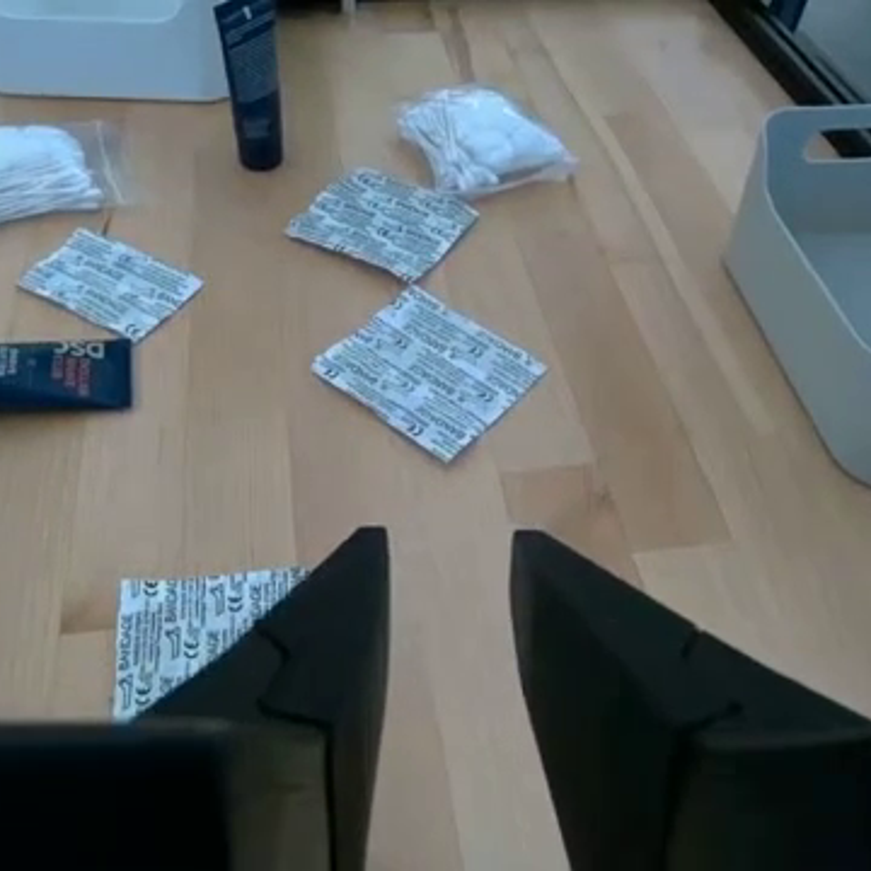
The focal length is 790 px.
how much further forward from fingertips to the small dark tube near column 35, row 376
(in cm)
25.7
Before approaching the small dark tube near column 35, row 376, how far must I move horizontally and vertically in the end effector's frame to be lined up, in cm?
17.3 left and 4.8 down
